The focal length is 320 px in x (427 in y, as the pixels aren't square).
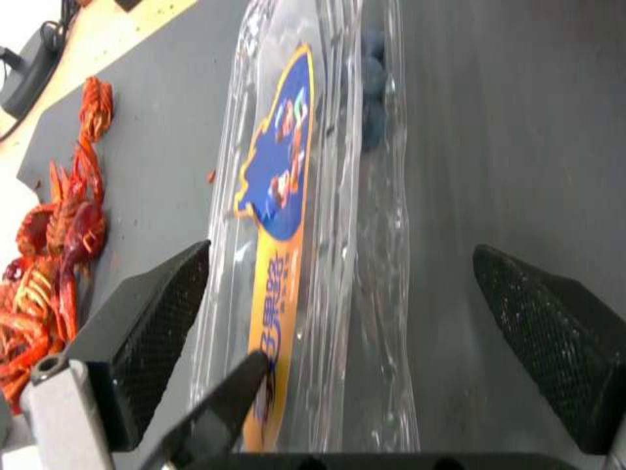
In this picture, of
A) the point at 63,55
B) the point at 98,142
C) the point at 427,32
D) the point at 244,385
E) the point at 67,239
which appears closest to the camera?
the point at 244,385

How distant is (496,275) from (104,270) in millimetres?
310

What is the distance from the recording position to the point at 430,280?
0.475ft

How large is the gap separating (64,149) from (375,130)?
452mm

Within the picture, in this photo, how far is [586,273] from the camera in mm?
117

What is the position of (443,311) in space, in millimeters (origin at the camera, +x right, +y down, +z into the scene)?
(57, 25, 138)

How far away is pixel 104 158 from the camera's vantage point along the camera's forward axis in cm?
35.5

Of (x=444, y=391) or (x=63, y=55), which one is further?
(x=63, y=55)

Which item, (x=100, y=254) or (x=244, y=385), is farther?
(x=100, y=254)

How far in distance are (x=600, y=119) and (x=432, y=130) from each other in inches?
2.66

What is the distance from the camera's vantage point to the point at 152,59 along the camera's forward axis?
373 millimetres

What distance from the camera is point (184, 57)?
331 millimetres

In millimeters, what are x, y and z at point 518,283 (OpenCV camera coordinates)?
(62, 11, 95)

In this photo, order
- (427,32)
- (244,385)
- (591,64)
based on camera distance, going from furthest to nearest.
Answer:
(427,32) → (591,64) → (244,385)

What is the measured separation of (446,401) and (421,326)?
2.4 centimetres

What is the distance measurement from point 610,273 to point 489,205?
1.77 inches

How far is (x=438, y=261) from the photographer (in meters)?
0.145

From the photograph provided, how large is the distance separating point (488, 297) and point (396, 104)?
0.102 metres

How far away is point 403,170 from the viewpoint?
167 millimetres

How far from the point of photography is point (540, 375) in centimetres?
8.7

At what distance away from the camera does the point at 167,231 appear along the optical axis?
0.254 meters

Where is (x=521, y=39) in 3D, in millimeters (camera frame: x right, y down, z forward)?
(105, -74, 156)

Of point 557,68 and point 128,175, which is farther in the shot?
point 128,175
